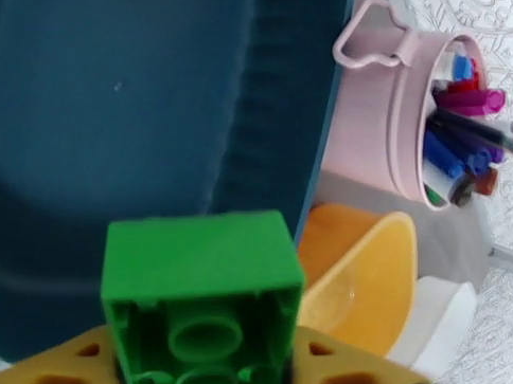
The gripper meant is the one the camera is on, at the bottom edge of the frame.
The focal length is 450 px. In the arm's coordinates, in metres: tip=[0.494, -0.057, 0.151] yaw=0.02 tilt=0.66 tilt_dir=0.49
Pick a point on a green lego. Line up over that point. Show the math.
Green lego: at (205, 308)
Where the gripper would land: (202, 356)
Offset right in the image ≈ -0.011 m
Offset up in the image ≈ 0.026 m
Image right, in the arm's axes = (cos(yaw), sin(yaw)) = (cos(0.02), sin(0.02)) = (1.000, 0.020)
Image up, in the arm's axes = (-sin(yaw), cos(yaw)) = (-0.020, 1.000)
Move = offset right * image right + offset up * image up = -0.011 * (1.000, 0.020) + 0.026 * (-0.020, 1.000) = (-0.012, 0.026) m
New position = tip + move = (0.494, -0.057) + (-0.012, 0.026) = (0.482, -0.031) m
Length of the move = sqrt((-0.012)^2 + 0.026^2) = 0.029 m
Lined up already (within 0.02 m)? 0.029 >= 0.02, so no
